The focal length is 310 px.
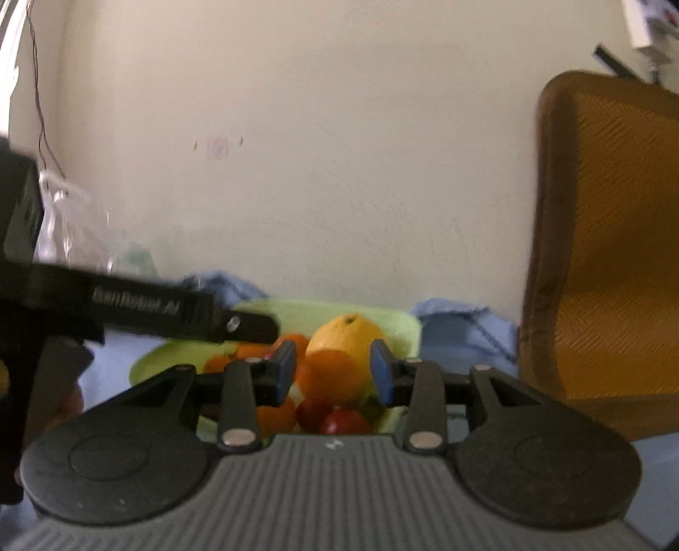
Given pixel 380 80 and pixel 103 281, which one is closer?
pixel 103 281

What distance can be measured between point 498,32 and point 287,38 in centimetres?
21.6

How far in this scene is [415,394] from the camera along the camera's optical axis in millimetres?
76

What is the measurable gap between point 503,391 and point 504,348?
217 mm

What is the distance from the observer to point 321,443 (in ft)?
0.185

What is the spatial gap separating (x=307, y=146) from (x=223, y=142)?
11.3cm

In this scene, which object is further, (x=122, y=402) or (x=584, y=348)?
(x=584, y=348)

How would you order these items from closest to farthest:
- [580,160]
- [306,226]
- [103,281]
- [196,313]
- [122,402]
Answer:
[122,402] → [103,281] → [196,313] → [580,160] → [306,226]

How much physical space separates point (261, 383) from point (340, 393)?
11.0cm

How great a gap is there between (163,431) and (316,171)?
29.1cm

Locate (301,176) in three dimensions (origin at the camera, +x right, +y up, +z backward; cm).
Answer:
(-3.2, 10.0, -31.9)

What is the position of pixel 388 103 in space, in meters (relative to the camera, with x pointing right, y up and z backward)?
(0.052, 0.156, -0.261)

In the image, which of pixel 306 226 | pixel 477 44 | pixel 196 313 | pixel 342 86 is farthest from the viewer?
pixel 306 226

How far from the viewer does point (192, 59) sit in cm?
31.9

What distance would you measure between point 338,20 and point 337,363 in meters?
0.317

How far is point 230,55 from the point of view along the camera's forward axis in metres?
0.300

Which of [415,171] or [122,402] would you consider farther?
[415,171]

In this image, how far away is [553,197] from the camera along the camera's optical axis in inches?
8.35

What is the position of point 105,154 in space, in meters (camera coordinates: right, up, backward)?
(-0.410, 0.213, -0.436)

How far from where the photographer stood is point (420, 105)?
0.251 meters

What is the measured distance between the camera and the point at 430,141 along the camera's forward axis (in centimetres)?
25.9

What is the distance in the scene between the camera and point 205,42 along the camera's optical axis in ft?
1.000

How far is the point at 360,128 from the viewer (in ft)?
0.918
